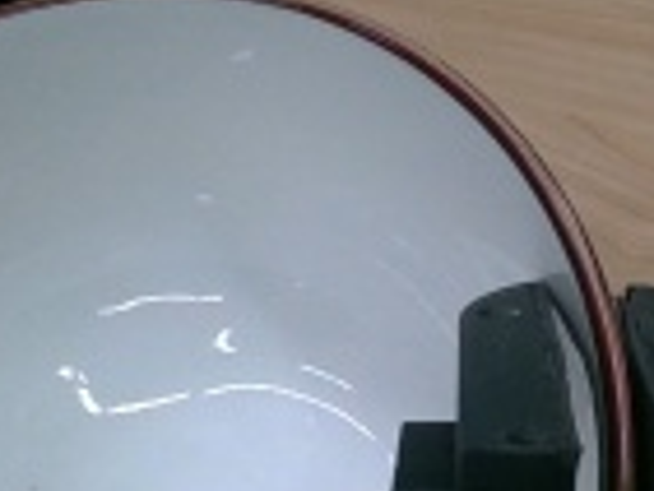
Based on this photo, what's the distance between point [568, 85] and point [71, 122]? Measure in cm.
22.4
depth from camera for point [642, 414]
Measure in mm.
85
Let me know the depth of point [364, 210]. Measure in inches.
6.2
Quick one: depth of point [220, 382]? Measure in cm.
18.2
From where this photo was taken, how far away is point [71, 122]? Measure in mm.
171
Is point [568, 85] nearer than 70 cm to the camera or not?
yes
